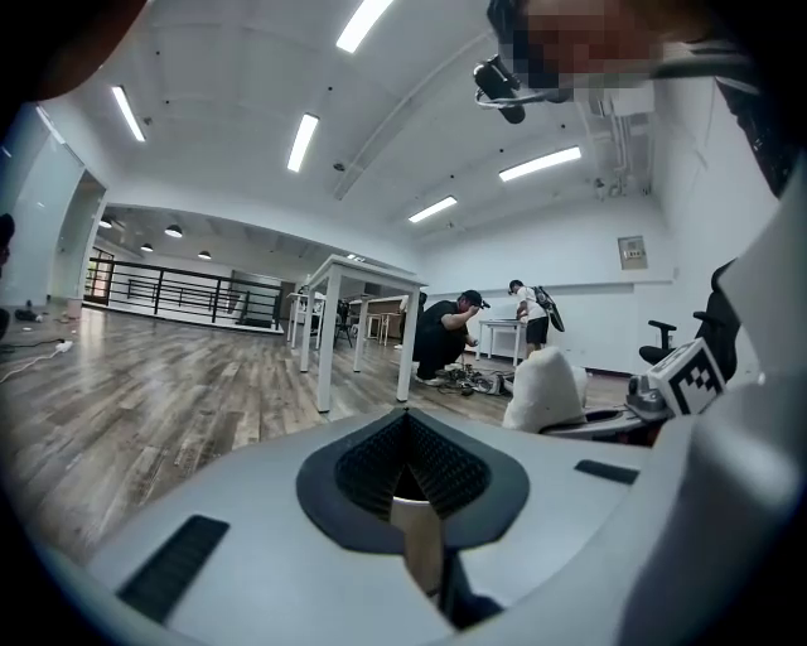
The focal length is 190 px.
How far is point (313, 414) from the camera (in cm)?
80.0
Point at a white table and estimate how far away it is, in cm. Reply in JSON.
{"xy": [332, 332], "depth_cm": 86.3}
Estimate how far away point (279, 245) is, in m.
4.477
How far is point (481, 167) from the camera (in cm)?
273.2
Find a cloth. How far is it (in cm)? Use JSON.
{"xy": [541, 391], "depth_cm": 14.8}
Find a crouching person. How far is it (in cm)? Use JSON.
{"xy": [445, 340], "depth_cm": 155.6}
